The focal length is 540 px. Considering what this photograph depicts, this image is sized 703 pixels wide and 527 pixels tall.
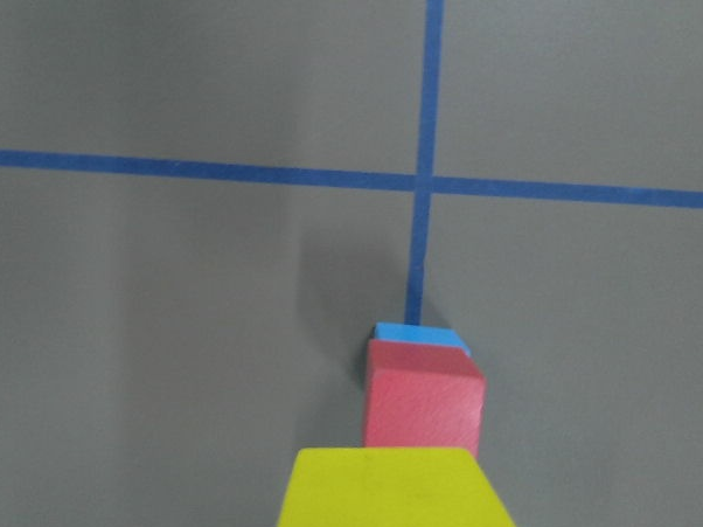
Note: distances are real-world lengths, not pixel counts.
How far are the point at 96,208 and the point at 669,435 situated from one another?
33.0 cm

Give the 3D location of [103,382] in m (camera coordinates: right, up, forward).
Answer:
(-0.134, -0.064, 0.292)

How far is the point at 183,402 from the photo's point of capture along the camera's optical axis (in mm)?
293

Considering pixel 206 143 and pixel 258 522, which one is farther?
pixel 258 522

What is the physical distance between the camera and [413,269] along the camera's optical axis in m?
0.286

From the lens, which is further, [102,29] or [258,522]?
[258,522]

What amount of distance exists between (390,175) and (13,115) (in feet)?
0.646

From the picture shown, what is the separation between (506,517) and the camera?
0.124m

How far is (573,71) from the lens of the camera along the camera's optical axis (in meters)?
0.277

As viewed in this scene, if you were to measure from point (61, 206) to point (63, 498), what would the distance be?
0.161 metres

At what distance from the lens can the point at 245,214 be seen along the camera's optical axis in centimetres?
28.3

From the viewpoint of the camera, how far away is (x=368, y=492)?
5.22 inches

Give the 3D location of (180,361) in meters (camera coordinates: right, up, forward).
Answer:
(-0.092, -0.053, 0.291)

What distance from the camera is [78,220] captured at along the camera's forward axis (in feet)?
0.929

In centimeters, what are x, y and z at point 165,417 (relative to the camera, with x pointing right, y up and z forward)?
(-10.1, -8.4, 29.4)

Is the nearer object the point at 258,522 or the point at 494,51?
the point at 494,51

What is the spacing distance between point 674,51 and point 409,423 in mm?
231

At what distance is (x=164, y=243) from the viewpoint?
0.284 metres

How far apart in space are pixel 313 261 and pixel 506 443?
14.4cm

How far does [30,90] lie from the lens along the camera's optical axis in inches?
10.86

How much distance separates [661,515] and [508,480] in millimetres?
88
